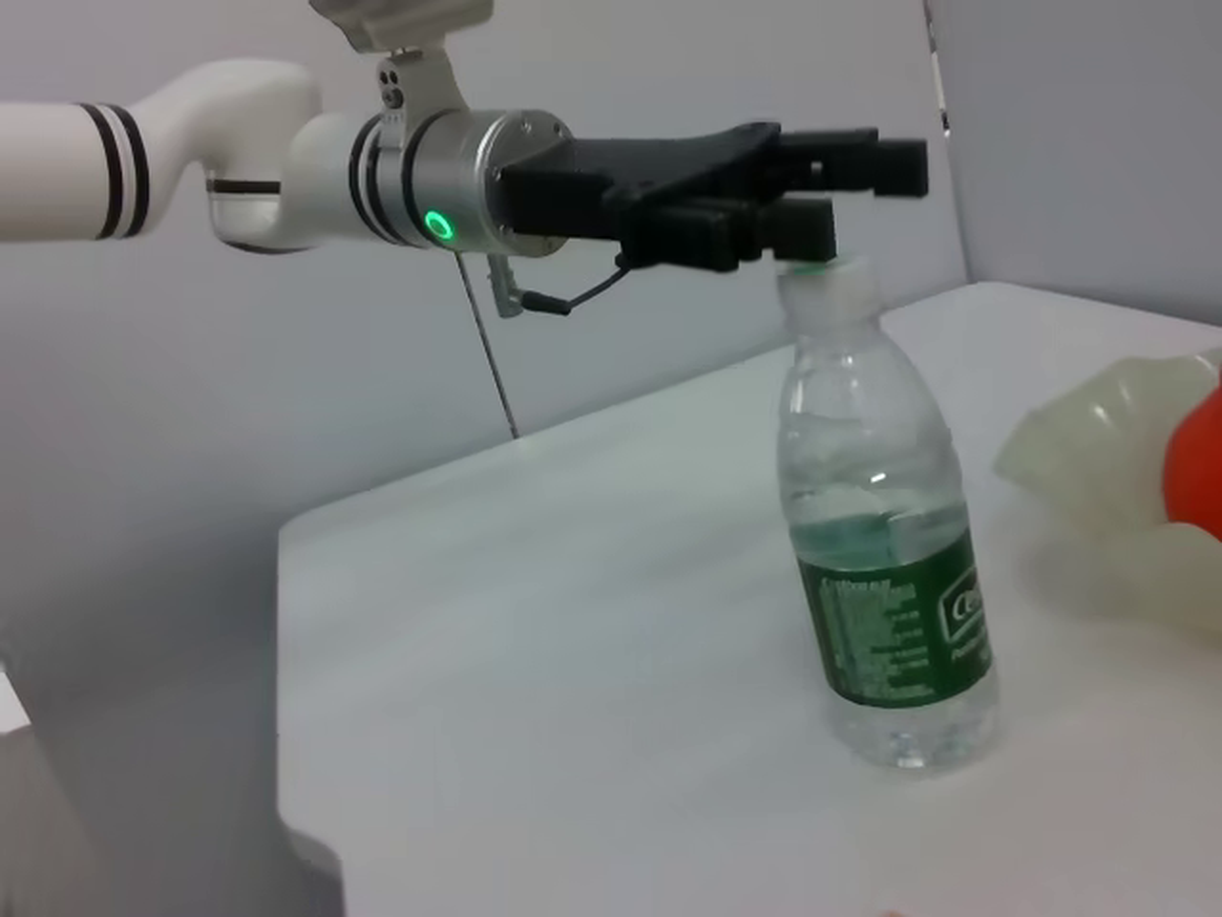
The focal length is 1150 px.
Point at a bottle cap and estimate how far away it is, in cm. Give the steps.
Pixel: (833, 295)
Edge pixels: (784, 306), (877, 281)
Apparent size = √((877 − 784)² + (306 − 281)²) = 96 px
Physical size ≈ 3.0 cm
Distance from the camera = focal length × physical size / apparent size = 1150 × 3.0 / 96 = 35.9 cm
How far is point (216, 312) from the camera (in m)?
0.817
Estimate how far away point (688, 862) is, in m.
0.390
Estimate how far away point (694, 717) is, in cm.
47.0
